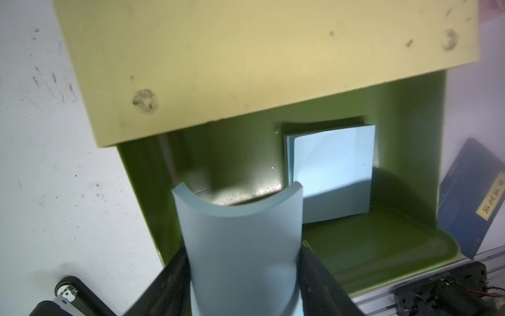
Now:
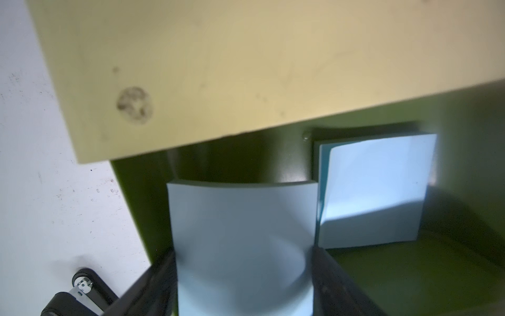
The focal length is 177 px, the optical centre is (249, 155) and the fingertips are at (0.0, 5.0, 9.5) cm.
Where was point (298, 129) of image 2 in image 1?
[270, 124]
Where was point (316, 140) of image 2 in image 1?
[284, 133]
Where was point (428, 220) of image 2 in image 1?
[376, 195]
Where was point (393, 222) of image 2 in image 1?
[349, 198]
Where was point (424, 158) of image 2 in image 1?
[368, 145]
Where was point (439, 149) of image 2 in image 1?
[379, 137]
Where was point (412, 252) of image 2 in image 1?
[367, 222]
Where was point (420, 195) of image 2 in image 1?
[368, 175]
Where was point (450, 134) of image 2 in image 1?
[385, 125]
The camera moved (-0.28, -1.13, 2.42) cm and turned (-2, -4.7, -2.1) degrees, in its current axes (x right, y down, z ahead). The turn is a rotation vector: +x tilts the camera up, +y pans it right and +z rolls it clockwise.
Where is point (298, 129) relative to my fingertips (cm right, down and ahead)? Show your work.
In image 1: (270, 124)
Lens distortion: small
Corrected for the turn = (270, 124) rotated by (2, 4.7, 2.1) degrees = (286, 118)
Shift in x = 286 - 298 = -12 px
Pixels from centre = 286 - 249 = 37 px
Depth = (focal length × move right - pixels from centre × move ahead) / shift = (177 × (-0.28) - 37 × 2.42) / (-12) = (-49.56 - 89.54) / (-12) = -139.1 / (-12) = 11.6 cm
Right of the camera = (x - centre x) × depth / focal length = (298 - 249) × 11.6 / 177 = 3.2 cm
Down from the camera = (y - centre y) × depth / focal length = (129 - 155) × 11.6 / 177 = -1.7 cm
From the fingertips = (right, down, depth) - fingertips = (3.2, -1.7, 11.6) - (0.0, 5.0, 9.5) = (3.2, -6.7, 2.1) cm
Is that point where the fingertips would close? no
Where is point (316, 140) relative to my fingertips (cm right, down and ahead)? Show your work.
In image 1: (284, 133)
Lens distortion: small
Corrected for the turn = (284, 133) rotated by (2, 4.7, 2.1) degrees = (301, 128)
Shift in x = 301 - 316 = -15 px
Pixels from centre = 301 - 249 = 52 px
Depth = (focal length × move right - pixels from centre × move ahead) / shift = (177 × (-0.28) - 52 × 2.42) / (-15) = (-49.56 - 125.84) / (-15) = -175.4 / (-15) = 11.7 cm
Right of the camera = (x - centre x) × depth / focal length = (316 - 249) × 11.7 / 177 = 4.4 cm
Down from the camera = (y - centre y) × depth / focal length = (140 - 155) × 11.7 / 177 = -1.0 cm
From the fingertips = (right, down, depth) - fingertips = (4.4, -1.0, 11.7) - (0.0, 5.0, 9.5) = (4.4, -6.0, 2.2) cm
Is that point where the fingertips would close? no
